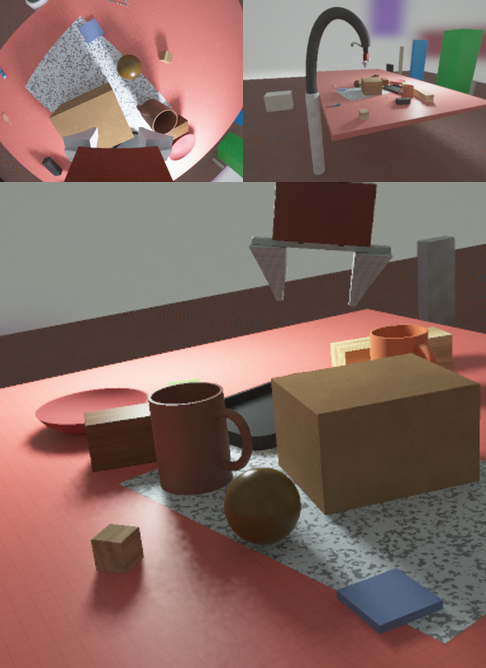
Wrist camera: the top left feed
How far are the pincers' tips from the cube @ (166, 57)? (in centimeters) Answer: The gap is 25.8 centimeters.
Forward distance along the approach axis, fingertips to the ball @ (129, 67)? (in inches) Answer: It's 5.1 inches.
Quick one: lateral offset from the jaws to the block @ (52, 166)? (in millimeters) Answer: That's 249 millimeters left.
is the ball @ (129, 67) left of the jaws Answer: no
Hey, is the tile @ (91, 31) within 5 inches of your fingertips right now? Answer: no
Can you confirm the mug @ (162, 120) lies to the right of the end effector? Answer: yes
